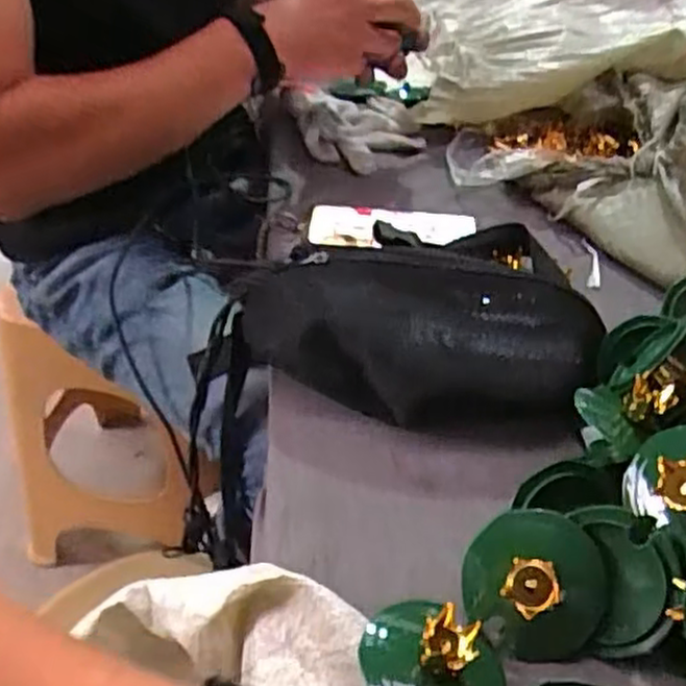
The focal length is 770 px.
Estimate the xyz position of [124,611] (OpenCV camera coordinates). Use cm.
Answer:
(-12.2, 15.2, 45.5)

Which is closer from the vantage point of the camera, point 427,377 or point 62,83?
point 427,377

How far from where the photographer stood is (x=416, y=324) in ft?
1.786

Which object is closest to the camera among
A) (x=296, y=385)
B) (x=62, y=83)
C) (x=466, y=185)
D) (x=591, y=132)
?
(x=296, y=385)

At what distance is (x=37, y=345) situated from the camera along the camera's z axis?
1.026m

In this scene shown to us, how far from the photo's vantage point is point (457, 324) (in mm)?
551

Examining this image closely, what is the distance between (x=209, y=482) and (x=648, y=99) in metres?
0.632

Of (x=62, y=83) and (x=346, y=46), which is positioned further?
(x=346, y=46)

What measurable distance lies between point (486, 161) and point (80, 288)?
1.474 ft

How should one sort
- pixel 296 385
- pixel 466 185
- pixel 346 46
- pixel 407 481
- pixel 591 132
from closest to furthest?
pixel 407 481 → pixel 296 385 → pixel 346 46 → pixel 466 185 → pixel 591 132

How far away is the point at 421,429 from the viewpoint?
0.538 meters

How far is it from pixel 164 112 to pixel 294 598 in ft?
1.421

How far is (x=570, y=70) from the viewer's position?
88.3cm

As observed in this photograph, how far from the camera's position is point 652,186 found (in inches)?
29.89

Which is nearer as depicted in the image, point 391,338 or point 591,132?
point 391,338

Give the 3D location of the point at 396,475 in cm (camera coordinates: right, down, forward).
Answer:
(3.6, 8.7, 50.7)

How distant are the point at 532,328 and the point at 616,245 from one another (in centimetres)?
23.7

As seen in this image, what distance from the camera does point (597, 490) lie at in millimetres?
427

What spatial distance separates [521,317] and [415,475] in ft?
0.483

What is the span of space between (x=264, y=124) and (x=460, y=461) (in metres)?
0.596

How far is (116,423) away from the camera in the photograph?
154.1 centimetres

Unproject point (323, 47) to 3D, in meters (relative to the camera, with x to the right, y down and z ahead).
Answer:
(-0.017, -0.286, 0.747)

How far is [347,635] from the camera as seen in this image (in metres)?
0.398
